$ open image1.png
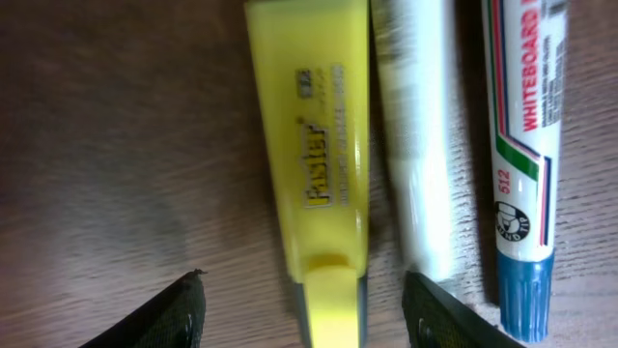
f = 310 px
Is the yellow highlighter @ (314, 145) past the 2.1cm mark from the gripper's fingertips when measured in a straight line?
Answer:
Yep
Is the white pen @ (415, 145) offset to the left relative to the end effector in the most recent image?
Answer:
Nope
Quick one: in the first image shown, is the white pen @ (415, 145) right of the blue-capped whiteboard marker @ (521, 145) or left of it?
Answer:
Left
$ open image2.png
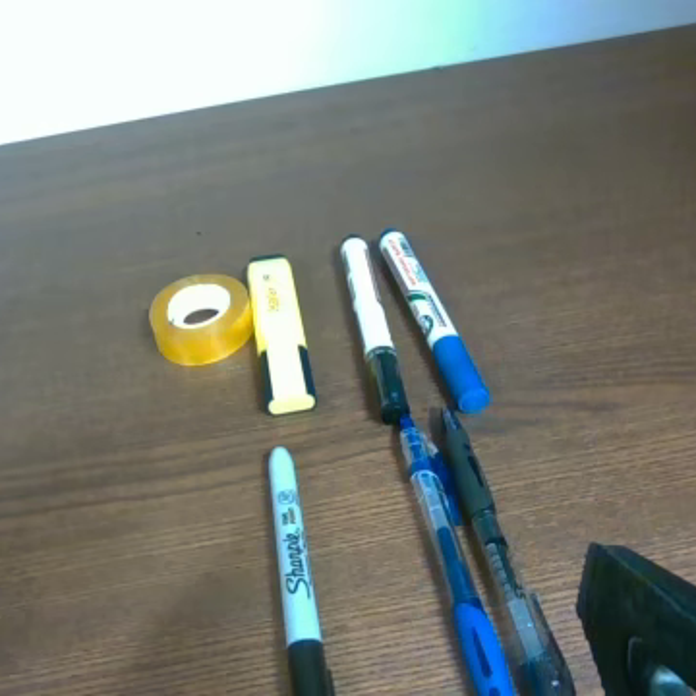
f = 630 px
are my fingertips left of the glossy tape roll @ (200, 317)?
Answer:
Nope
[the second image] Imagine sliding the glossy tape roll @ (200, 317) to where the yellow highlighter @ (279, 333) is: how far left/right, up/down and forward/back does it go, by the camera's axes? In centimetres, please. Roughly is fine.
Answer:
Right: 4cm, down: 1cm and back: 2cm
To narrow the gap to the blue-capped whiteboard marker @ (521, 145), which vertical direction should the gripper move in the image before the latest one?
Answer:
Up
